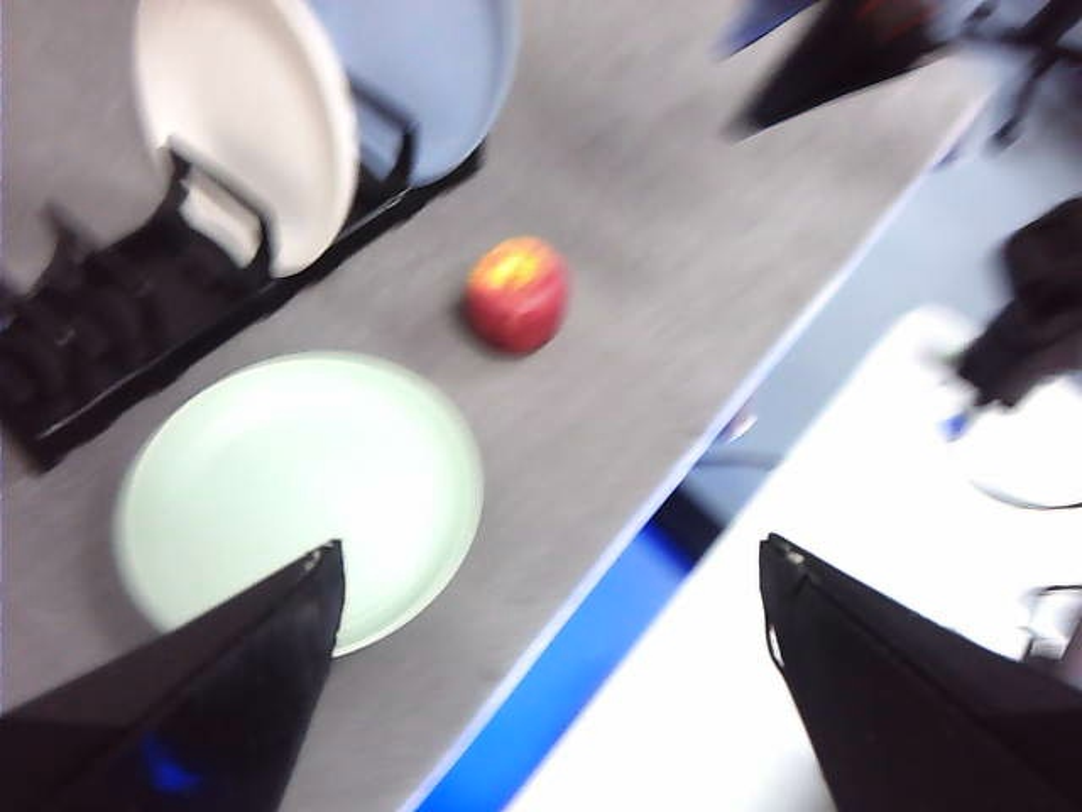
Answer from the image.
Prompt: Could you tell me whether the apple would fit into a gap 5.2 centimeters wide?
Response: No.

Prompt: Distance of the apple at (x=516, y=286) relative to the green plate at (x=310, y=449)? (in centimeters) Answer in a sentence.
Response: The distance separating the green plate at (x=310, y=449) and the apple at (x=516, y=286) is roughly 17.2 centimeters.

